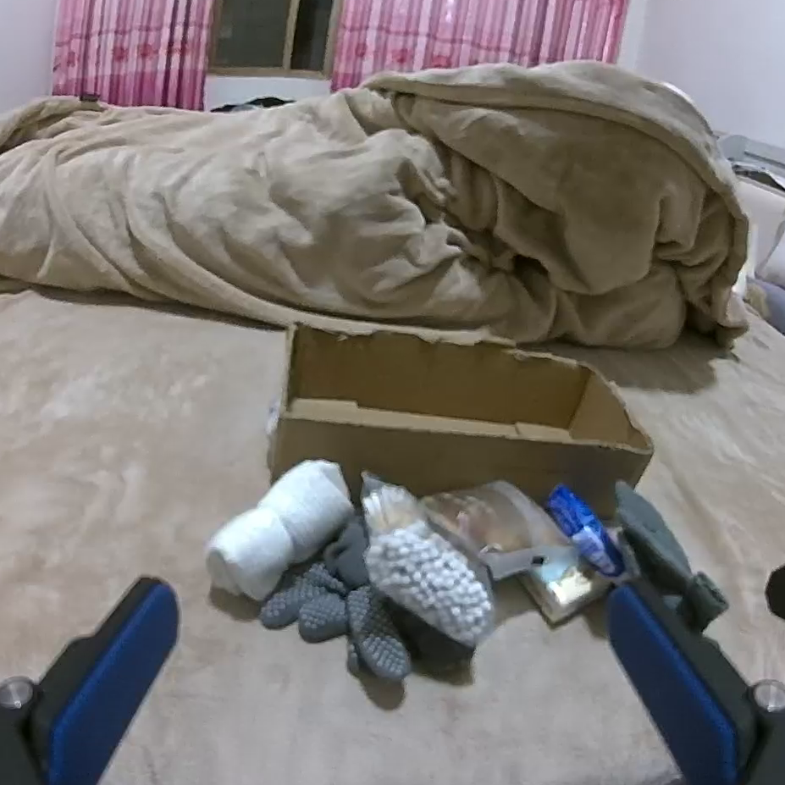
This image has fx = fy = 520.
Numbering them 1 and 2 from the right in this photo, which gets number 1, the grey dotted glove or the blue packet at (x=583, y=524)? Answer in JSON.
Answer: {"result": "the blue packet"}
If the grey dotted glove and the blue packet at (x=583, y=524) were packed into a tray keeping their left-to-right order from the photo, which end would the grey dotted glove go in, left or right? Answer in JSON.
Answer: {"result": "left"}
